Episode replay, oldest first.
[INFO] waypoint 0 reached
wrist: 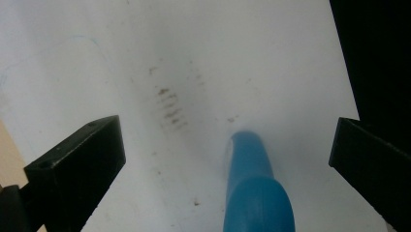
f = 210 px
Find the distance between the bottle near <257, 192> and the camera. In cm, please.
It's roughly 14.9 cm from the lens.

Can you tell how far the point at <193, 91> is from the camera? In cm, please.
About 29.4 cm.

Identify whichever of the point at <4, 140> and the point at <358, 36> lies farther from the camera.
The point at <4, 140>.

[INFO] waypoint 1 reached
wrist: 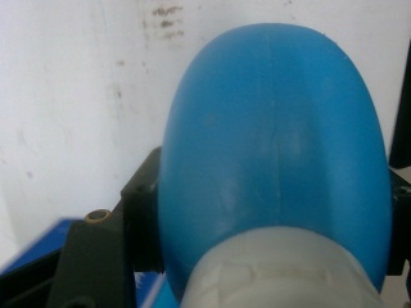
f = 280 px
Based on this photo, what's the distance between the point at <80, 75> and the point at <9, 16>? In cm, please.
Roughly 8.2 cm in a straight line.

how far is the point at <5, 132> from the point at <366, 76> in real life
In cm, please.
39.3 cm

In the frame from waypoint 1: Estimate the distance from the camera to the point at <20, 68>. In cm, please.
I'd estimate 30.4 cm.

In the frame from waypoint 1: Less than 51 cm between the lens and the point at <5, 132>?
Yes.

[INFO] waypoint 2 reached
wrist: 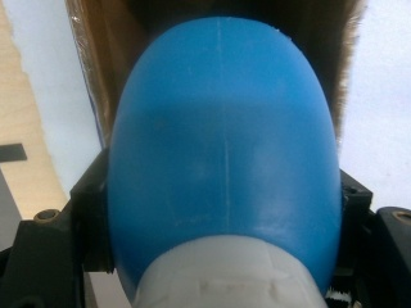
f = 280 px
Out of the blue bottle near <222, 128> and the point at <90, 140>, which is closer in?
That's the blue bottle near <222, 128>.

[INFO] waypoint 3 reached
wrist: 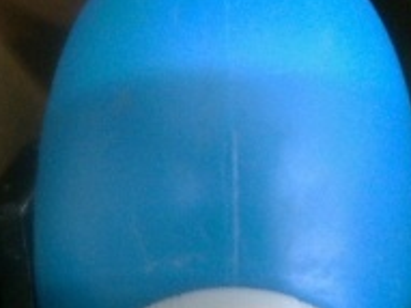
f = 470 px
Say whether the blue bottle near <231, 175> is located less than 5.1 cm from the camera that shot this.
No.

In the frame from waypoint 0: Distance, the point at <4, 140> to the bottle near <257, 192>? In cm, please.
My estimate is 41.1 cm.

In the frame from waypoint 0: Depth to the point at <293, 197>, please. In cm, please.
That's 31.0 cm.

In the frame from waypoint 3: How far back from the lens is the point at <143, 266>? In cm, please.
Approximately 6.5 cm.

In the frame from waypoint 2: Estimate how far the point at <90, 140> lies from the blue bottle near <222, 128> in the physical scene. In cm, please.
Just about 26.5 cm.

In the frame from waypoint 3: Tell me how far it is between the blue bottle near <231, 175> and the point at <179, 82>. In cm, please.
approx 1.5 cm

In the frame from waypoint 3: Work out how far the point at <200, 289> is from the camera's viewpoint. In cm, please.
I'd estimate 6.4 cm.

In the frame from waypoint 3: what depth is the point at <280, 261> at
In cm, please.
Its depth is about 6.5 cm.

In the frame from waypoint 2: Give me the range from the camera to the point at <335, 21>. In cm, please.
Somewhere near 10.7 cm.

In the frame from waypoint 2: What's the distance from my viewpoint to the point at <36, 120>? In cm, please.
Depth: 28.8 cm.

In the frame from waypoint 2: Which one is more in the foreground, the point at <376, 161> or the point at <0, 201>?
The nearer one is the point at <376, 161>.

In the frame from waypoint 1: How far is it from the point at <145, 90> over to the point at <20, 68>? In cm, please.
Straight line: 13.1 cm.

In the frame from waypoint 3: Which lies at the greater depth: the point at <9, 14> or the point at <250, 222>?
The point at <9, 14> lies farther out.

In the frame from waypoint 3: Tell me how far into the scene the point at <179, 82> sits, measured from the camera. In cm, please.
That's 6.6 cm.

